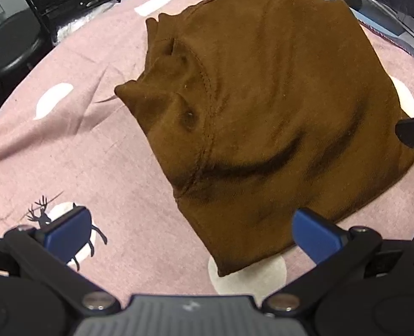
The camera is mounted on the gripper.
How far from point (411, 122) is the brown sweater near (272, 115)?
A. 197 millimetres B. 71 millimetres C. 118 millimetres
C

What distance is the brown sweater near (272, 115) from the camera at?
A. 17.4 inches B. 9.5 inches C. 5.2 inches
B

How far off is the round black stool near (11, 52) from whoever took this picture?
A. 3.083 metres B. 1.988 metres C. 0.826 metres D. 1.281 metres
C

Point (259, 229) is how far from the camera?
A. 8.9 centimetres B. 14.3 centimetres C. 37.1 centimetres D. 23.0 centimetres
D

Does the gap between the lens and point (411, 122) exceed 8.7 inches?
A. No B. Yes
A

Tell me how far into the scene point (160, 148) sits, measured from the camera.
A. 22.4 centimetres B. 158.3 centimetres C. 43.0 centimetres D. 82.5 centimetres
A

